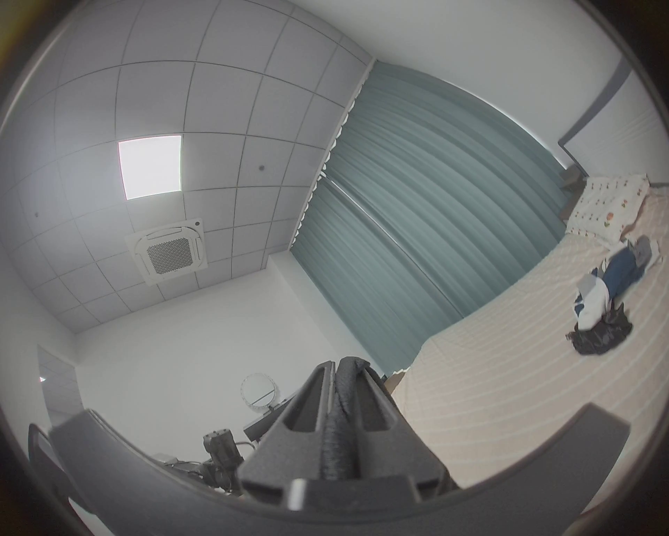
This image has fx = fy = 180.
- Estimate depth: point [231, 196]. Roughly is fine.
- around 189 centimetres
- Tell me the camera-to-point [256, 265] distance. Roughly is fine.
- around 322 centimetres
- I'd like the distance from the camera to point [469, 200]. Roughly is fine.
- around 135 centimetres
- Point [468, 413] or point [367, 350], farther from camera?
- point [367, 350]
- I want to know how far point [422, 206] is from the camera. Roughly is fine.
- around 168 centimetres
